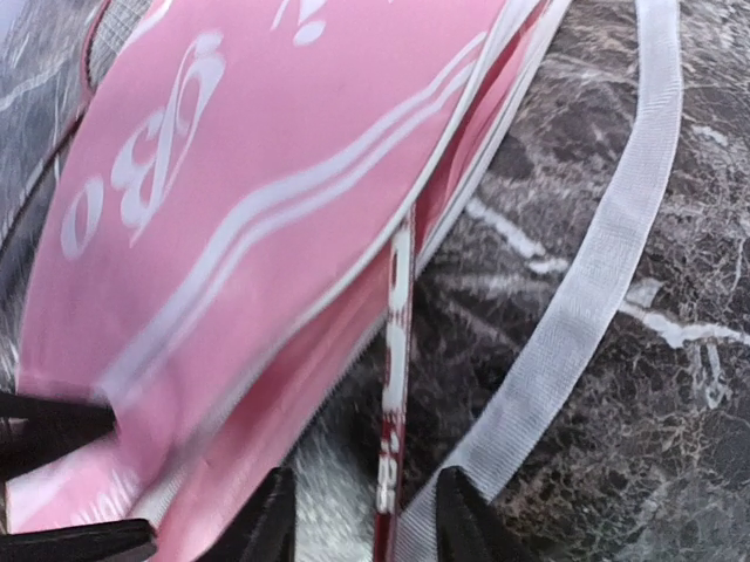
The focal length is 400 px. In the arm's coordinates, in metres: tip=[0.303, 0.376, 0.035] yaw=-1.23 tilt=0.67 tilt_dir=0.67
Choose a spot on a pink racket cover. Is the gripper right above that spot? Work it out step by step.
Pink racket cover: at (259, 135)
Going straight down, the gripper lands at: (373, 476)
Gap right in the image ≈ -0.034 m
Gap up in the image ≈ 0.101 m
Image right, in the arm's axes = (cos(yaw), sin(yaw)) = (cos(-1.23), sin(-1.23)) = (0.334, -0.942)
Image up, in the arm's axes = (-sin(yaw), cos(yaw)) = (0.942, 0.334)
Move = gap right · image right + gap up · image up = -0.034 · (0.334, -0.942) + 0.101 · (0.942, 0.334) = (0.084, 0.066) m
Target = tip + move = (0.303, 0.376) + (0.084, 0.066) = (0.387, 0.442) m
Distance to move = √(0.084² + 0.066²) = 0.107 m
Lined up (within 0.02 m)? 0.107 ≥ 0.02, so no
